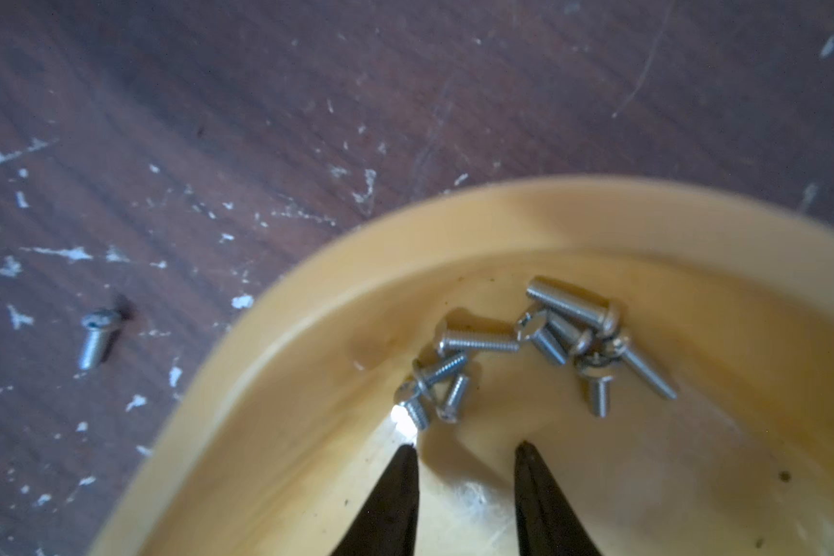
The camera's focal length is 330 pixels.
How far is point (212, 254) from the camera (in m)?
0.106
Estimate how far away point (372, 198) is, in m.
0.097
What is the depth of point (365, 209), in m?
0.097
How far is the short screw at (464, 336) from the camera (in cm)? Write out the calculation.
True size ≈ 2.1 cm
Edge pixels: (435, 338), (508, 335)
Apparent size = √((508 − 435)² + (338 − 335)²) = 73 px
Distance = focal length × true size / apparent size = 330 × 2.1 / 73 = 9.5 cm
